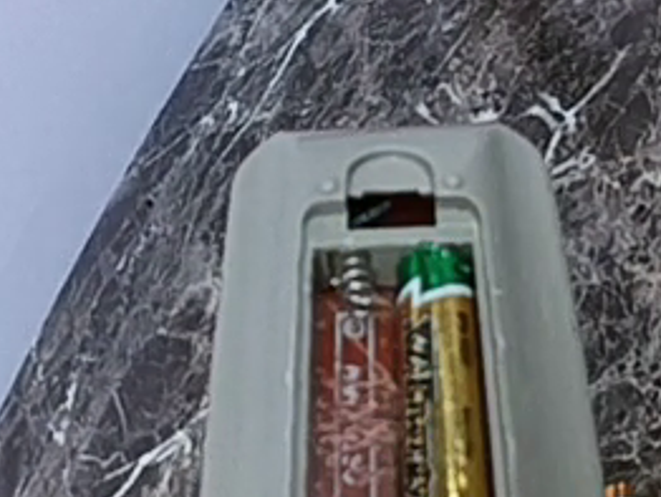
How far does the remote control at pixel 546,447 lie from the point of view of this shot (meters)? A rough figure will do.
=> 0.10 meters
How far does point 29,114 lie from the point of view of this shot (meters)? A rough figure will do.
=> 0.62 meters
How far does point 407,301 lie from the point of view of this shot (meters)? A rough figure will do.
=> 0.11 meters
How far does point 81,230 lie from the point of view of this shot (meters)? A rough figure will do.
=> 0.65 meters
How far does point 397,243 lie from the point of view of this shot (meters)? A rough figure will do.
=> 0.11 meters
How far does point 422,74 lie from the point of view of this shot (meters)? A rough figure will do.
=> 0.47 meters
